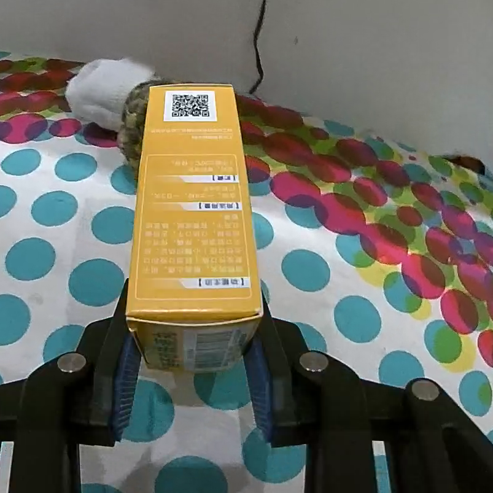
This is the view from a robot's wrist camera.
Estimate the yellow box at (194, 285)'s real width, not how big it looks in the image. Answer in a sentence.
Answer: Width-wise, the yellow box at (194, 285) comes in at 1.2 inches.
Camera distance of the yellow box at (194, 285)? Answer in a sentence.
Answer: Measured from the camera, the yellow box at (194, 285) is 3.4 inches away.
